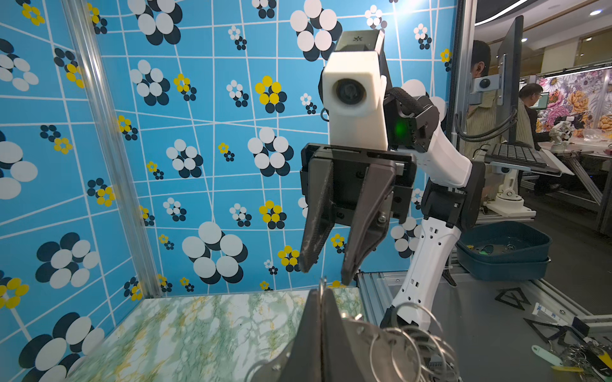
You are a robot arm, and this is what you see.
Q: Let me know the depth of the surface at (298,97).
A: 61.3 centimeters
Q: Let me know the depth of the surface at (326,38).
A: 57.7 centimeters
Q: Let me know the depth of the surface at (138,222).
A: 67.1 centimeters
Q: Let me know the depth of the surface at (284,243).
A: 70.5 centimeters
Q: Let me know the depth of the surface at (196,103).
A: 62.0 centimeters
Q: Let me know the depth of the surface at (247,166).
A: 66.5 centimeters
